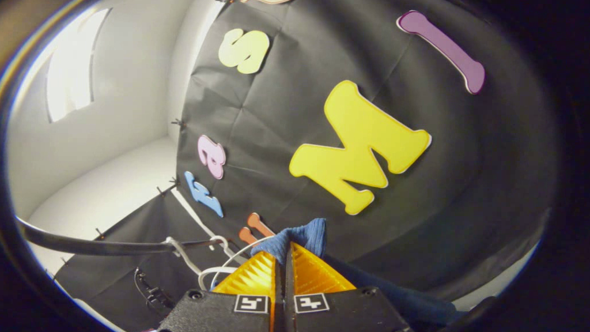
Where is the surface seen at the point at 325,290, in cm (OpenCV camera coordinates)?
(1.7, 7.1, 7.3)

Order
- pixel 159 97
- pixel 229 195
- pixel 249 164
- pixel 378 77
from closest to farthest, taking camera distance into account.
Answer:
pixel 378 77, pixel 249 164, pixel 229 195, pixel 159 97

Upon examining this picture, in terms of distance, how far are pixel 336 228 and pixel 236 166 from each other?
0.485m

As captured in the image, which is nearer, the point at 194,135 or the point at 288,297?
the point at 288,297

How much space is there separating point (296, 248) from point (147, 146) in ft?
9.105

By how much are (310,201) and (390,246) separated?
322 mm

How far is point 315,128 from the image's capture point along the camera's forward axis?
511mm

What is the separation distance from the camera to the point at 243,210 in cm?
80.8

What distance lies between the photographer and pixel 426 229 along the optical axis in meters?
0.408

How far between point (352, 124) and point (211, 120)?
2.072 ft

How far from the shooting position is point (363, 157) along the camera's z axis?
45.5 cm

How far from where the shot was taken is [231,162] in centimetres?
76.3

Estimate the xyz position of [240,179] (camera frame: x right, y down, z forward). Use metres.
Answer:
(-0.232, 0.065, 0.764)

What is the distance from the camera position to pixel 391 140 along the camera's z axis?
1.313ft

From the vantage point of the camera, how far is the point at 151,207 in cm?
107.1

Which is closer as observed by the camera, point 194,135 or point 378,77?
point 378,77

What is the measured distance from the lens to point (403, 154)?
39.6cm

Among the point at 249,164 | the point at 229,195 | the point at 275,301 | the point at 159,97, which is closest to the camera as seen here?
the point at 275,301

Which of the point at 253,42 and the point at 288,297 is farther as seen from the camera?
the point at 253,42

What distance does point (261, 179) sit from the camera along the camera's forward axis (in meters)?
0.691

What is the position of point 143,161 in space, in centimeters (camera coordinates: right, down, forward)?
(-194.3, -8.6, 180.7)

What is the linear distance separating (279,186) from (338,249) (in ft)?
1.115

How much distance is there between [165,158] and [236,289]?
8.343ft
